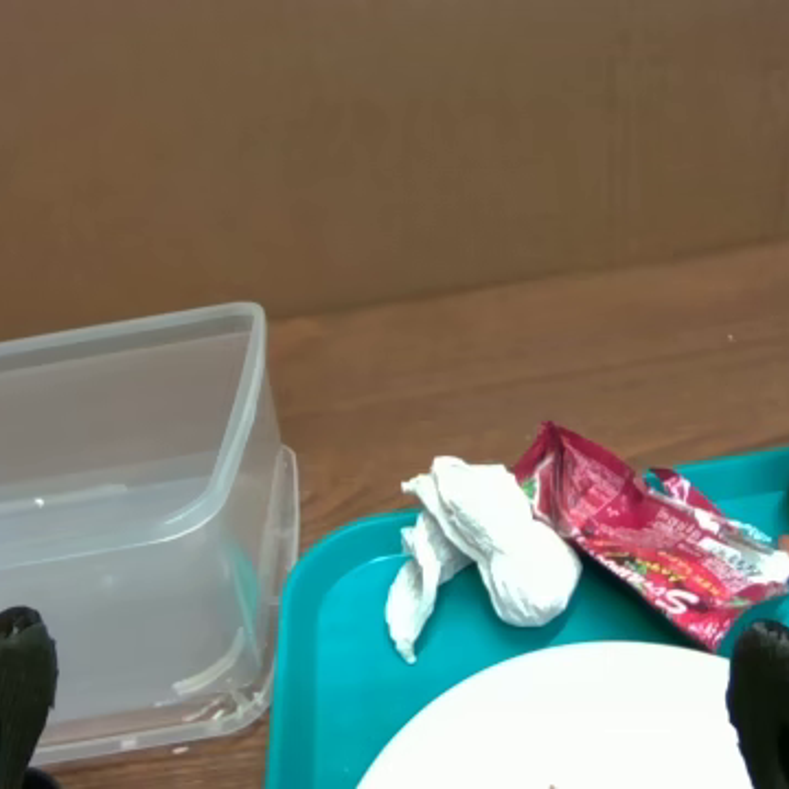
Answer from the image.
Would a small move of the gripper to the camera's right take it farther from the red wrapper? No.
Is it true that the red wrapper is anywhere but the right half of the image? No.
